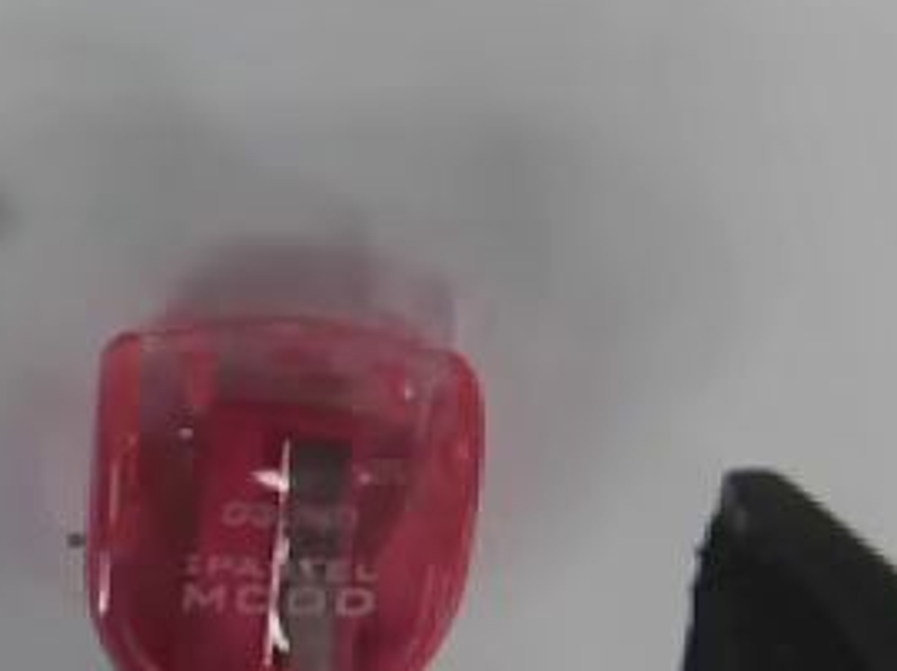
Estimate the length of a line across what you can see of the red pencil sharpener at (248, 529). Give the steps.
Real span ≈ 3.6 cm
Opposite edges: (92, 516), (470, 549)
Apparent span = √((470 - 92)² + (549 - 516)²) = 379 px
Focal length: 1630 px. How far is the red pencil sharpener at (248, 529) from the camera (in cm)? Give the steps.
Distance = focal length · real span / apparent span = 1630 · 3.6 / 379 = 15.5 cm
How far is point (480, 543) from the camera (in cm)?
17.4
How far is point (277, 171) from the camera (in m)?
0.16
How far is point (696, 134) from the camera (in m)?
0.16
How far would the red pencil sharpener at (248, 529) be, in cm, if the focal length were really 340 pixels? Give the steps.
Distance = focal length · real span / apparent span = 340 · 3.6 / 379 = 3.2 cm
